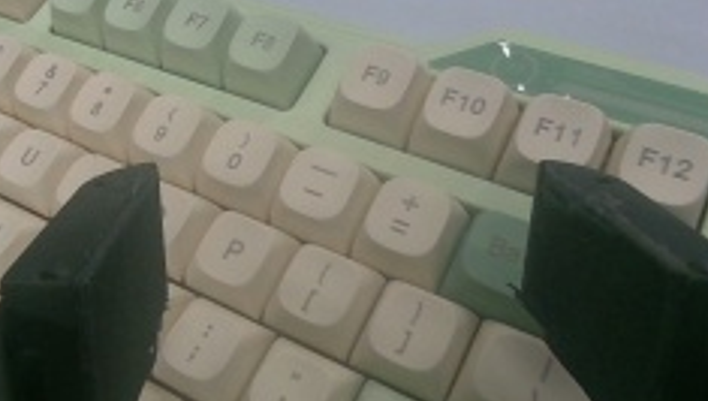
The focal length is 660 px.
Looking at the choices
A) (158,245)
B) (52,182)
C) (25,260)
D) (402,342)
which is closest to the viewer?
(25,260)

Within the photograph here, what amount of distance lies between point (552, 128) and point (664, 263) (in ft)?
0.19

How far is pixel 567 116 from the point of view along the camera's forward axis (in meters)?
0.12

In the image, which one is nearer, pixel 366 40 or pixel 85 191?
pixel 85 191

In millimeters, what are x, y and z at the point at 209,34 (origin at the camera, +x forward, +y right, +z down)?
(148, -33, -38)

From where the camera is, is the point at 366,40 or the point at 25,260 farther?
the point at 366,40

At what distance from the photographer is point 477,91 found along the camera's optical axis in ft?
0.43

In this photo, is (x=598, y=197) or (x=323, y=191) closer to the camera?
(x=598, y=197)

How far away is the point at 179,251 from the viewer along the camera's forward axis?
128 mm

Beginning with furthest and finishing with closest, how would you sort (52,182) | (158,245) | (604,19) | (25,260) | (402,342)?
1. (604,19)
2. (52,182)
3. (402,342)
4. (158,245)
5. (25,260)

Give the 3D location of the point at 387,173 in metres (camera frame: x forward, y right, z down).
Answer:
(0.135, 0.007, -0.005)

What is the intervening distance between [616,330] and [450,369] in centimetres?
3.7

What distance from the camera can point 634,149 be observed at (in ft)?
0.40

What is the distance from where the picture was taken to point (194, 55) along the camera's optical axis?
150 mm

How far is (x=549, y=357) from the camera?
4.28 inches

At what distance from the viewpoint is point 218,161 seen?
13.3 centimetres

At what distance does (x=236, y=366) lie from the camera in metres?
0.11

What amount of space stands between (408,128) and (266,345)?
0.172 ft

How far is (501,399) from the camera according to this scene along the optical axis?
10.6 centimetres

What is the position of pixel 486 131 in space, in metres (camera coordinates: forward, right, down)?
(0.127, 0.025, -0.013)

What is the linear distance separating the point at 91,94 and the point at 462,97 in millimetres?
82

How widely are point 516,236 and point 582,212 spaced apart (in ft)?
0.11
